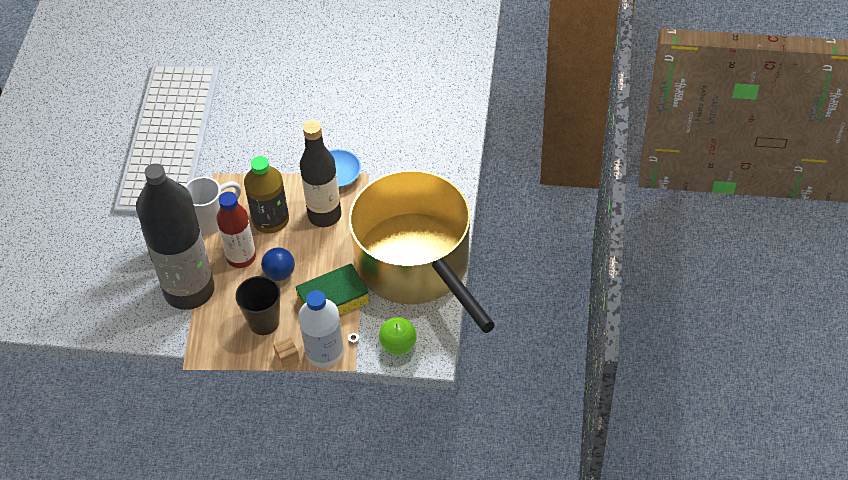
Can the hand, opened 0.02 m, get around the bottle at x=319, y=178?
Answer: no
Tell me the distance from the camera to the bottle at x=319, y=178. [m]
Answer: 2.30 m, roughly.
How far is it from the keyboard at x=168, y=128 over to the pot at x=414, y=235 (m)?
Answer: Close to 0.52 m.
